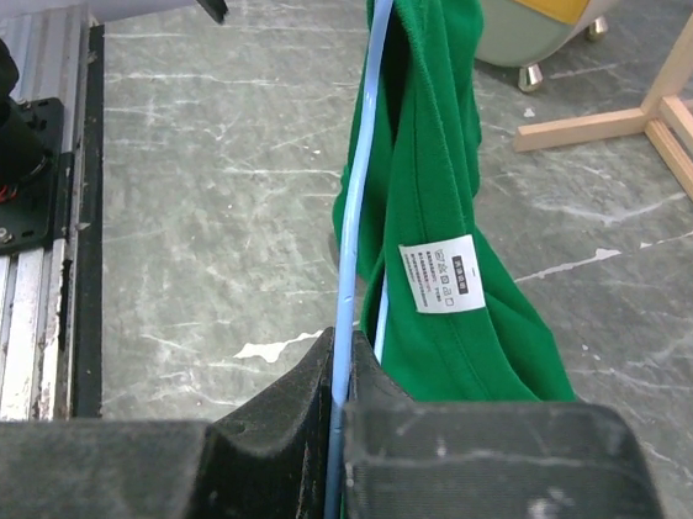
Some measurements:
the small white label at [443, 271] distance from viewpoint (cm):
19.8
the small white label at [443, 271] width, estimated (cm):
2.9
